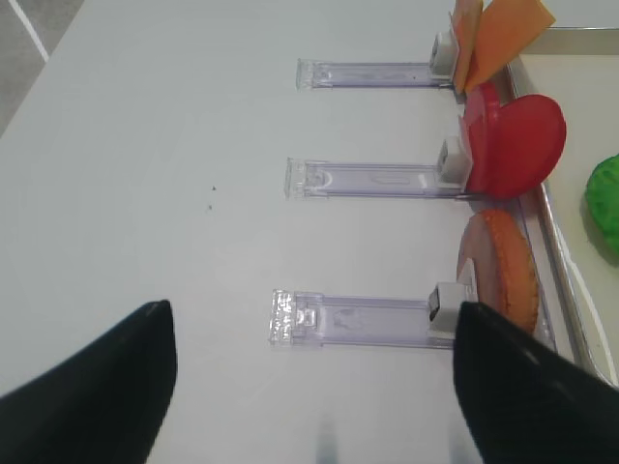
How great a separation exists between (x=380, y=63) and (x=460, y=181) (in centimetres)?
18.0

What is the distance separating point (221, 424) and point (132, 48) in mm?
420

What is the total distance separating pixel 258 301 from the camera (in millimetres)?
343

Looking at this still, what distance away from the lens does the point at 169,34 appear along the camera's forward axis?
54.7cm

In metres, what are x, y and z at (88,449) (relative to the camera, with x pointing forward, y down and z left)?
(0.080, 0.040, 0.037)

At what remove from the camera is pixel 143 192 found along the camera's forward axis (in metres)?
0.408

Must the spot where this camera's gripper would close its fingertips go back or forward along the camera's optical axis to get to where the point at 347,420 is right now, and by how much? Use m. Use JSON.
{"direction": "forward", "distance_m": 0.173}

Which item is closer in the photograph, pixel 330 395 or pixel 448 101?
pixel 330 395

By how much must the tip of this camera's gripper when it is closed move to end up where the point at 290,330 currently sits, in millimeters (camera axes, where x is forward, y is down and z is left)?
(208, 55, 15)

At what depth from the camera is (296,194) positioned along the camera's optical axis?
0.399 m

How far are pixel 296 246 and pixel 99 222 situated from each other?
165mm

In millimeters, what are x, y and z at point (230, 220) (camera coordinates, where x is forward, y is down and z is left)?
(386, 9, 65)

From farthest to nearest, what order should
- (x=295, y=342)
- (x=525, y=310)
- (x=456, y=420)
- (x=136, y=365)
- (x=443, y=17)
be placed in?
(x=443, y=17) > (x=295, y=342) > (x=456, y=420) > (x=525, y=310) > (x=136, y=365)

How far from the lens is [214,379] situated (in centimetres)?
31.2

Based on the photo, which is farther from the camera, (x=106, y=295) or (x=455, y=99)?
(x=455, y=99)

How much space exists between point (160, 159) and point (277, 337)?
0.203m

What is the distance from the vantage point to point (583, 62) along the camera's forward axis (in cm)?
47.5

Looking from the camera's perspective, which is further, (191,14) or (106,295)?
(191,14)

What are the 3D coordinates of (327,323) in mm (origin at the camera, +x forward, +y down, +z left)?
(331, 79, -12)

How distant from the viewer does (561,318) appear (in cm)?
32.6

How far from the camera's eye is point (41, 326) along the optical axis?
340 millimetres

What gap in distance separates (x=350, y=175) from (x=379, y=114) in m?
0.081

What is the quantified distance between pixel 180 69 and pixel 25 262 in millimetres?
249

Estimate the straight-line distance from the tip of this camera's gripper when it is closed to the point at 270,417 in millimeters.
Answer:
205

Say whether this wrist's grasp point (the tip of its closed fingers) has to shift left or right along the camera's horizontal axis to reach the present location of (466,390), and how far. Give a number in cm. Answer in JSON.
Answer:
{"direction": "right", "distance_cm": 3.6}

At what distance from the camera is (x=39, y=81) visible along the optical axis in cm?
50.9

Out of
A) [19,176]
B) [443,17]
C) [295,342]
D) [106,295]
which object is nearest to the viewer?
[295,342]
